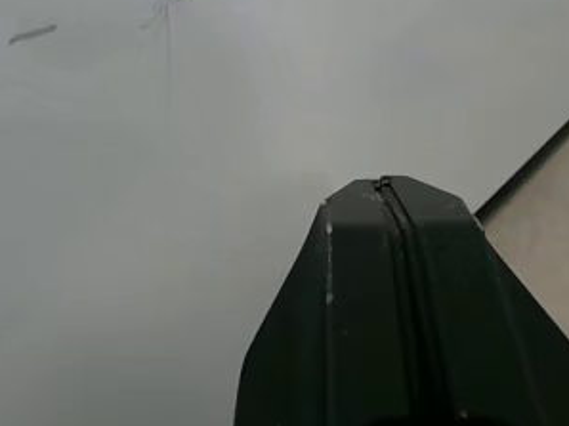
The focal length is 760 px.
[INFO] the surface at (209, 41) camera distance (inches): 4.6
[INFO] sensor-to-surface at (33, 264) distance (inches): 4.1
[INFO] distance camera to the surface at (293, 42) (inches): 5.1
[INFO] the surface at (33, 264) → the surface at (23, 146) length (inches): 0.6
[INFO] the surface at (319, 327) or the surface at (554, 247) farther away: surface at (554, 247)
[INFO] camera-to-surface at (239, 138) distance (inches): 4.9
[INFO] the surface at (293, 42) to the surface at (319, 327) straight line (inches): 2.9
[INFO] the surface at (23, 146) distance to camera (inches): 3.9
